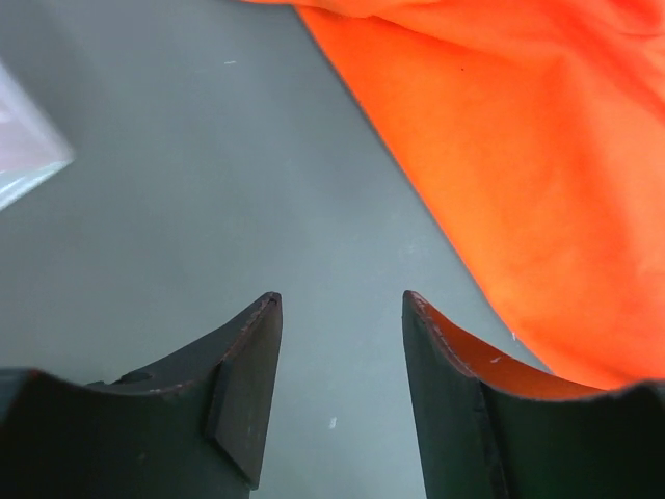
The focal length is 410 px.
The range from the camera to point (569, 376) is 250 mm.
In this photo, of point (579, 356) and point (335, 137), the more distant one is point (579, 356).
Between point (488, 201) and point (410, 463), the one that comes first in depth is point (488, 201).
